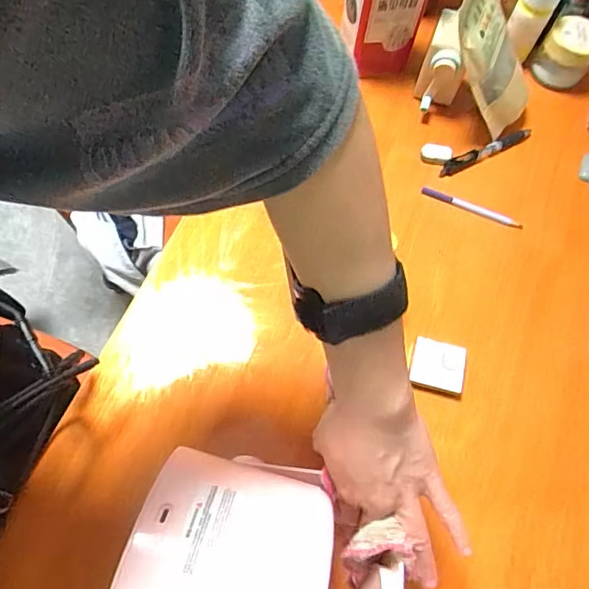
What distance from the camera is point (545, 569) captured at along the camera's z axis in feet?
1.372

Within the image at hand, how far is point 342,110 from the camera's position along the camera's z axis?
20.6cm

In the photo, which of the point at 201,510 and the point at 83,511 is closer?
the point at 201,510

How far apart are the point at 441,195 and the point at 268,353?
28.3 centimetres

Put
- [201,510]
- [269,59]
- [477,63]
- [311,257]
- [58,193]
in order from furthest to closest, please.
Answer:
[477,63] > [201,510] > [311,257] > [58,193] > [269,59]

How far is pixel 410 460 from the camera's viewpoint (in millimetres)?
323

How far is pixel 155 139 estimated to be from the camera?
18.0cm

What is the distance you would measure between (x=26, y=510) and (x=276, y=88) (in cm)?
41.1

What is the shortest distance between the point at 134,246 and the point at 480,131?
0.599 metres

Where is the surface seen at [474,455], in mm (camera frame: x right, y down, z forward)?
(171, 152, 454)

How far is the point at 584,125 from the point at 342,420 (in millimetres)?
551

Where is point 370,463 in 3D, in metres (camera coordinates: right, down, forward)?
(0.052, 0.114, 0.323)

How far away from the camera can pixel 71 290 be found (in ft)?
4.145

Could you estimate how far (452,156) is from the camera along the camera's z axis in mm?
587

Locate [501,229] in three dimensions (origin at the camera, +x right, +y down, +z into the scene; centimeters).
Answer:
(24.1, -7.5, 55.7)

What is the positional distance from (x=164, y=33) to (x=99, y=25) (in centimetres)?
2.0

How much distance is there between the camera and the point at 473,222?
0.559 meters

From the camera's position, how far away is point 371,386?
0.962 feet

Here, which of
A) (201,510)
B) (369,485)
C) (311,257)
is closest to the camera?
(311,257)

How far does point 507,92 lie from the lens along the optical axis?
0.576m

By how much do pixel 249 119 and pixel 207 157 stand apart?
26 millimetres

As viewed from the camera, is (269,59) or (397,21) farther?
(397,21)

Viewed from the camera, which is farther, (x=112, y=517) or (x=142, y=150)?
(x=112, y=517)
